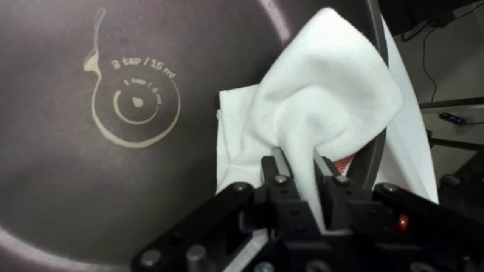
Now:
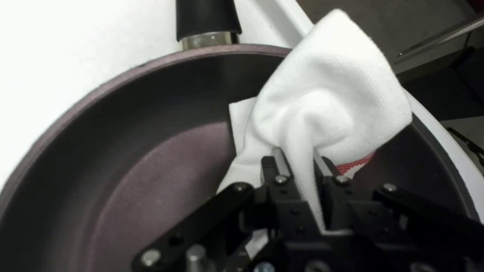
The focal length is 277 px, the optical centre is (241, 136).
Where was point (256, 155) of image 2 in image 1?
moved
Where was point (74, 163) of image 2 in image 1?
out of view
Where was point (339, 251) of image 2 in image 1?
on the gripper
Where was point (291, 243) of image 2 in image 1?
on the gripper
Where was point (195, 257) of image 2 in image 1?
on the gripper
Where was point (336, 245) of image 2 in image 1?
on the gripper
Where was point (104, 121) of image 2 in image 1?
out of view
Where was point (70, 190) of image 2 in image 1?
out of view
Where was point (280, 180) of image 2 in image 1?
on the gripper
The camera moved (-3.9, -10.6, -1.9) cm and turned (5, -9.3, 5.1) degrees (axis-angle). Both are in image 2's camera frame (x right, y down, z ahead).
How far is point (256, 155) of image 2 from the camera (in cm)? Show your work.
In image 1: it moved, so can't triangulate
Estimated depth ≈ 17.3 cm
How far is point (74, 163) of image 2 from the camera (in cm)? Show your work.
In image 1: out of view, so can't triangulate
Estimated depth ≈ 17.9 cm
